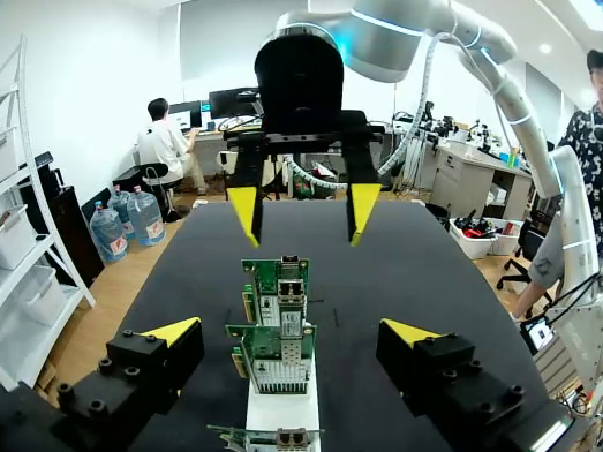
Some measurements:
| camera-to-pixel <148, 160> distance | 188.9 cm |
| depth at pixel <394, 337> | 8.8 cm |
| closer to camera (pixel <303, 32> vs pixel <165, 276>) | Pixel <303, 32> |
| z offset pixel <202, 179> from pixel <384, 263> | 217.3 cm |
| spatial distance pixel <384, 263> to pixel <221, 187> | 267.1 cm |
| pixel <221, 187> depth estimate | 281.6 cm |
